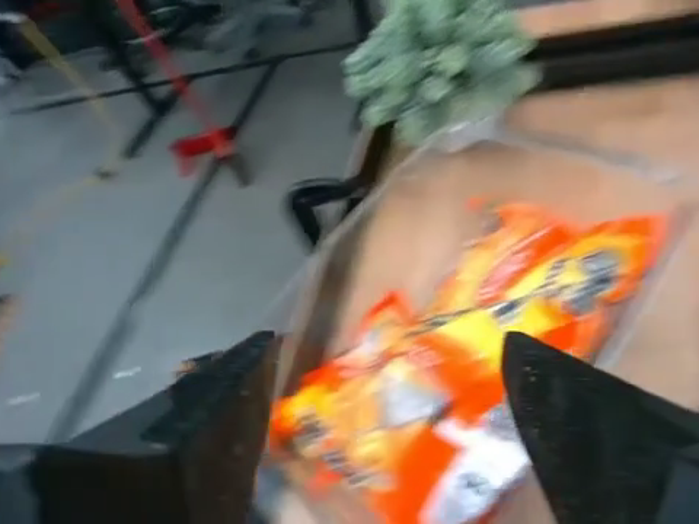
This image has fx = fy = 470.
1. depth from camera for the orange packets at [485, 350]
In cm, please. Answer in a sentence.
I'd say 19.0cm.
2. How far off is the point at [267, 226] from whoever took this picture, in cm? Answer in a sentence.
Its depth is about 181.4cm.
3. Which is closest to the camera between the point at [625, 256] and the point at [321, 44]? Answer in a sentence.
The nearer one is the point at [625, 256].
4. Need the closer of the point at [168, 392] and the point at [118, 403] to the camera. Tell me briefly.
The point at [168, 392], by the look of it.
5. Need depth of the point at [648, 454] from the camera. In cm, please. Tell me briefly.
Approximately 6.2cm.
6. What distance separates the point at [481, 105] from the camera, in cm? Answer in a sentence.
That's 38.5cm.
